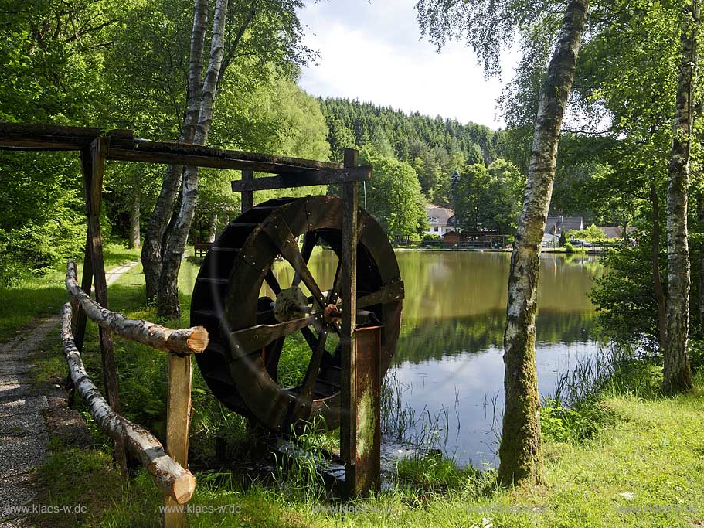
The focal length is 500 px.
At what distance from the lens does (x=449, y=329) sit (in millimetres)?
12479

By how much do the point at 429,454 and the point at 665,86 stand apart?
5.82 metres

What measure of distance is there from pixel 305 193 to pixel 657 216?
19.0 m

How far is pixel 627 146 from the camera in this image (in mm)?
9424

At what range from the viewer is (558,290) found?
19.9 metres

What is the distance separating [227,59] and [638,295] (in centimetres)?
999

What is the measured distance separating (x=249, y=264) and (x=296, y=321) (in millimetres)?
760

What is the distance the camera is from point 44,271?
12041mm

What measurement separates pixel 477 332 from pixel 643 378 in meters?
5.27

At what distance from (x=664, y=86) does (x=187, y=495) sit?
780 cm

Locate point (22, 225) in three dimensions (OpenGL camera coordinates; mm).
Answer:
(-6676, 782, -10121)

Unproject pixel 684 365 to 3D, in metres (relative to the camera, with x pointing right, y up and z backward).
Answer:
(4.18, -1.27, -6.22)

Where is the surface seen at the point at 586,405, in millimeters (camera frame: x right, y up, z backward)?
(2966, -1786, -6252)

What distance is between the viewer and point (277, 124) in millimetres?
13933

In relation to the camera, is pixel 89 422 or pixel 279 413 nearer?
pixel 89 422

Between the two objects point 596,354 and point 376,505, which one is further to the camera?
point 596,354

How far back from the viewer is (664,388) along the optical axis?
248 inches

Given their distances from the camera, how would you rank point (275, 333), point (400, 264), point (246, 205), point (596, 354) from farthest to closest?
point (400, 264) > point (596, 354) > point (246, 205) > point (275, 333)

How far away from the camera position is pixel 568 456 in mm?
4549

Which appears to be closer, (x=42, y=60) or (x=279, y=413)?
(x=279, y=413)

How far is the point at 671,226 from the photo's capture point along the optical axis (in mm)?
6165

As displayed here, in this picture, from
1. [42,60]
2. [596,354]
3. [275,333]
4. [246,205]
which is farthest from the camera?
[596,354]

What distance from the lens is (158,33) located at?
11.0 metres
